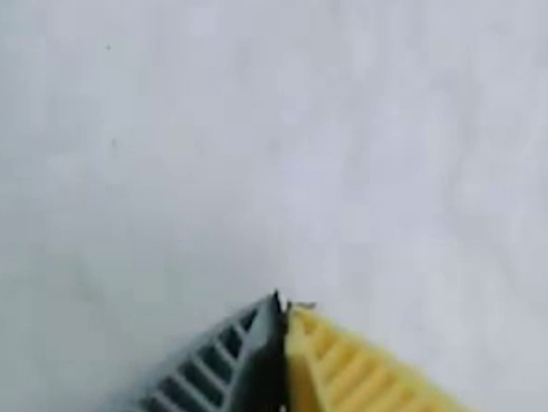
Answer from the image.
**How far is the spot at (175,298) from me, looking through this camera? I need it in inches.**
About 5.9 in.

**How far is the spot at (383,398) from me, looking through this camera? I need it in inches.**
About 4.2 in.

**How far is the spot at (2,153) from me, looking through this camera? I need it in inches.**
About 6.2 in.

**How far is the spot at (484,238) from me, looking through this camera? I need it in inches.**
About 5.7 in.

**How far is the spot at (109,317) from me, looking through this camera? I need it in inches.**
About 5.9 in.

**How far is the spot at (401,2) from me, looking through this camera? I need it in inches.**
About 6.1 in.

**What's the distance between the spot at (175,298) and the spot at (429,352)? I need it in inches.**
Somewhere around 1.8 in.

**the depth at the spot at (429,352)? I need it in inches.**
5.6 in from the camera.

